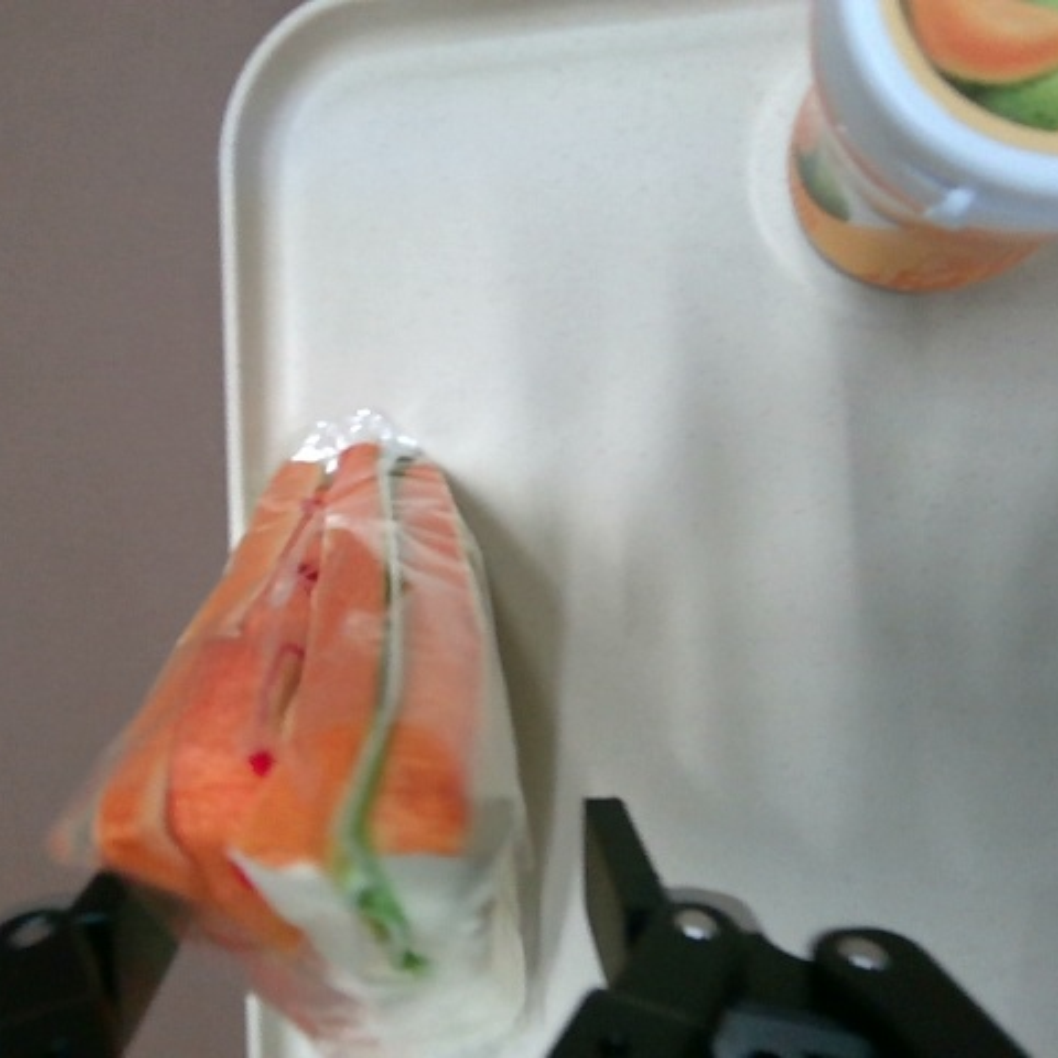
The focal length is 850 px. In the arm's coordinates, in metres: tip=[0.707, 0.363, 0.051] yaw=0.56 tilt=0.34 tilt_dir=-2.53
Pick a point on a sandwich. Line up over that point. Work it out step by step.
Sandwich: at (349, 748)
Where the gripper would land: (394, 821)
Gap right in the picture ~ 0.011 m (measured parallel to the ground, though from here the point appears left of the landing spot)
Gap up in the picture ~ 0.030 m
Picture right, in the arm's axes = (cos(yaw), sin(yaw)) = (cos(0.56), sin(0.56)) = (0.847, 0.531)
Picture up, in the arm's axes = (-sin(yaw), cos(yaw)) = (-0.531, 0.847)
Move = gap right * picture right + gap up * picture up = 0.011 * (0.847, 0.531) + 0.030 * (-0.531, 0.847) = (-0.007, 0.031) m
New position = tip + move = (0.707, 0.363) + (-0.007, 0.031) = (0.700, 0.394) m
Length of the move = sqrt((-0.007)**2 + 0.031**2) = 0.032 m
Lined up already (within 0.02 m)? 0.032 >= 0.02, so no
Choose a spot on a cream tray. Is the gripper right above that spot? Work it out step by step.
Cream tray: at (660, 486)
Where the gripper would land: (394, 821)
Gap right in the picture ~ 0.041 m
Gap up in the picture ~ 0.057 m
Picture right, in the arm's axes = (cos(yaw), sin(yaw)) = (cos(0.56), sin(0.56)) = (0.847, 0.531)
Picture up, in the arm's axes = (-sin(yaw), cos(yaw)) = (-0.531, 0.847)
Move = gap right * picture right + gap up * picture up = 0.041 * (0.847, 0.531) + 0.057 * (-0.531, 0.847) = (0.004, 0.070) m
New position = tip + move = (0.707, 0.363) + (0.004, 0.070) = (0.711, 0.433) m
Length of the move = sqrt(0.004**2 + 0.070**2) = 0.070 m
Lined up (within 0.02 m)? 0.070 >= 0.02, so no
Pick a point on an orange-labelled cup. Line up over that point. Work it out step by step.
Orange-labelled cup: at (959, 131)
Where the gripper would land: (394, 821)
Gap right in the picture ~ 0.078 m
Gap up in the picture ~ 0.102 m
Picture right, in the arm's axes = (cos(yaw), sin(yaw)) = (cos(0.56), sin(0.56)) = (0.847, 0.531)
Picture up, in the arm's axes = (-sin(yaw), cos(yaw)) = (-0.531, 0.847)
Move = gap right * picture right + gap up * picture up = 0.078 * (0.847, 0.531) + 0.102 * (-0.531, 0.847) = (0.012, 0.128) m
New position = tip + move = (0.707, 0.363) + (0.012, 0.128) = (0.719, 0.491) m
Length of the move = sqrt(0.012**2 + 0.128**2) = 0.129 m
Lined up already (within 0.02 m)? 0.129 >= 0.02, so no
